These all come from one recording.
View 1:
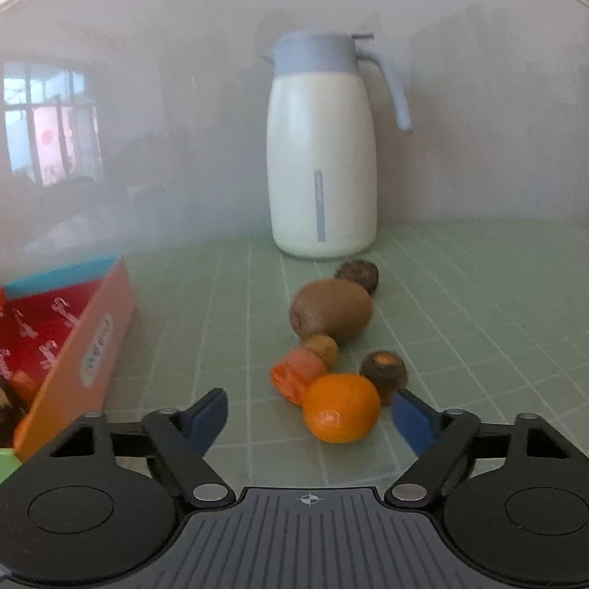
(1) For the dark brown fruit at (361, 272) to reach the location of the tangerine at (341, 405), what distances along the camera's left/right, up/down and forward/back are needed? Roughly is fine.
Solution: left by 3 cm / down by 8 cm / back by 14 cm
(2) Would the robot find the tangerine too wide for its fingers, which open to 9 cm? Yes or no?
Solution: no
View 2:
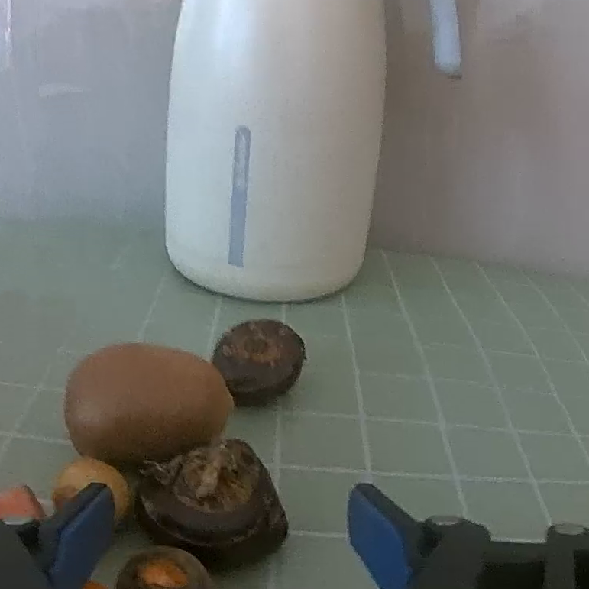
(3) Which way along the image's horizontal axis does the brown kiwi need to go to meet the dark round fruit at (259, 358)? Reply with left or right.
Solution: right
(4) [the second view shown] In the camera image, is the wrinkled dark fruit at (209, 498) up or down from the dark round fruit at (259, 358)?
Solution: down
